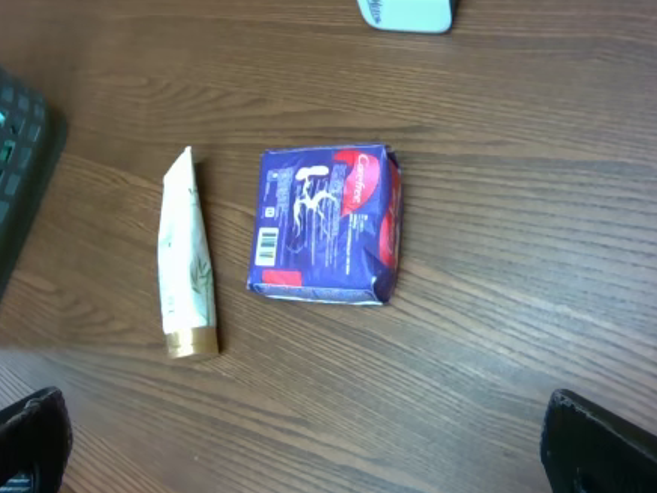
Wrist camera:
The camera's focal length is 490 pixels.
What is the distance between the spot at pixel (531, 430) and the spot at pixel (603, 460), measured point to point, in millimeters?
324 millimeters.
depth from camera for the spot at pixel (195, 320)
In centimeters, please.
45.2 centimeters.
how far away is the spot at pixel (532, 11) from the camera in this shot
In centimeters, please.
43.3 centimeters.
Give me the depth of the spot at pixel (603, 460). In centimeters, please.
7.9 centimeters.
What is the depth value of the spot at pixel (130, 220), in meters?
0.564 meters.
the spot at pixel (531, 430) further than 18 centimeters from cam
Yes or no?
Yes.
